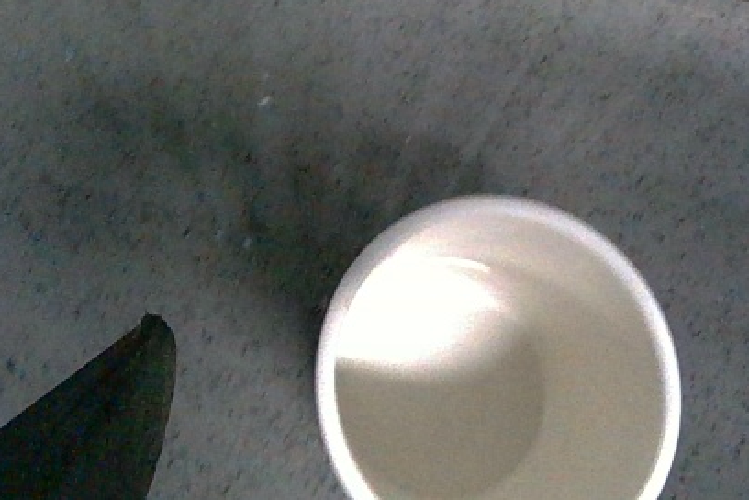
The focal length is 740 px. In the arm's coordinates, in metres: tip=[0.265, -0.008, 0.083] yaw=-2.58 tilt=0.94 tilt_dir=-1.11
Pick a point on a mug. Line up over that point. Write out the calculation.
Mug: pixel (498, 394)
Where the gripper would land: (347, 437)
Error right in the image ≈ 0.050 m
Error up in the image ≈ 0.016 m
Image right, in the arm's axes = (cos(yaw), sin(yaw)) = (cos(-2.58), sin(-2.58)) = (-0.846, -0.533)
Image up, in the arm's axes = (-sin(yaw), cos(yaw)) = (0.533, -0.846)
Move = error right × image right + error up × image up = 0.050 × (-0.846, -0.533) + 0.016 × (0.533, -0.846) = (-0.034, -0.040) m
Target = tip + move = (0.265, -0.008) + (-0.034, -0.040) = (0.231, -0.048) m
Distance to move = √((-0.034)² + (-0.040)²) = 0.052 m
Lined up before moving (within 0.02 m)? 0.052 ≥ 0.02, so no
